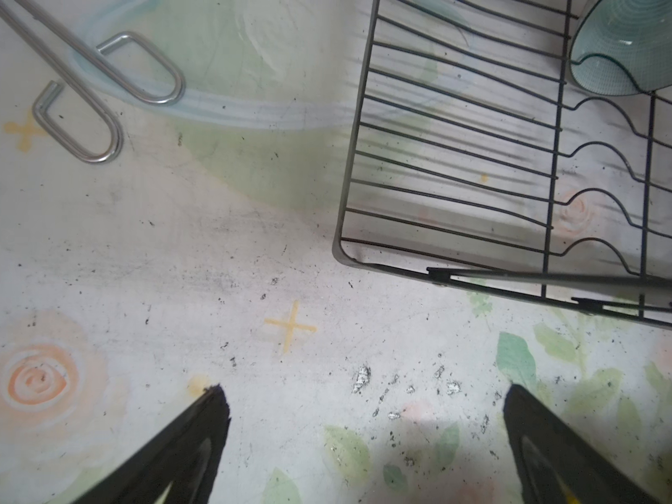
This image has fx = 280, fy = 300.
Aligning the TCP with the pale teal ringed bowl near (x=637, y=47) requires a shift to the right.
From the viewpoint of this photo, the pale teal ringed bowl near (x=637, y=47) is 22.2 centimetres away.
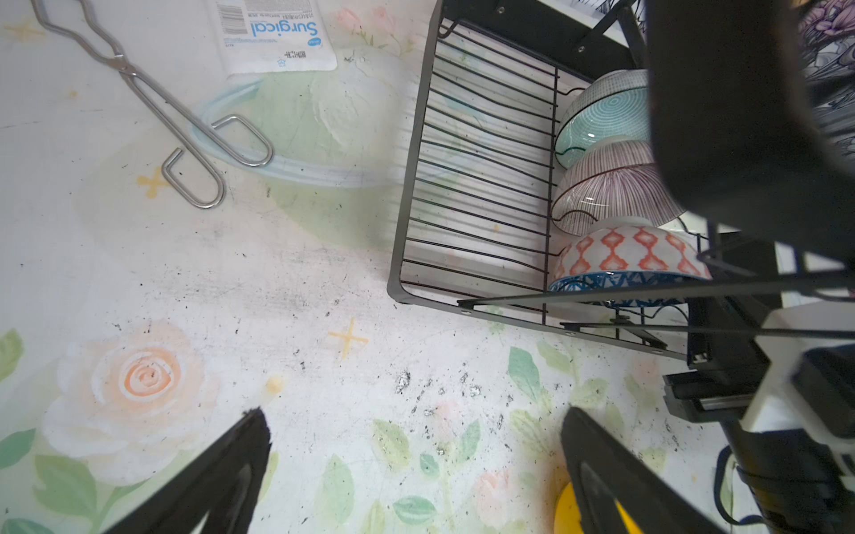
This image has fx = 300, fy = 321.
Aligning the TCP with the surgical mask packet near (x=273, y=37) requires a shift to the left.
From the viewpoint of this photo, the blue bowl near (x=624, y=258) is 21.7 centimetres away.
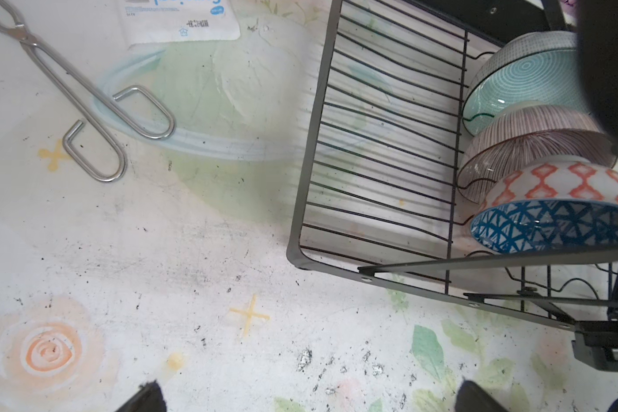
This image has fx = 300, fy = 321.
Aligning the TCP with the blue bowl near (x=550, y=224) requires a shift to the right.
From the viewpoint of this photo, the blue bowl near (x=550, y=224) is 20.1 centimetres away.
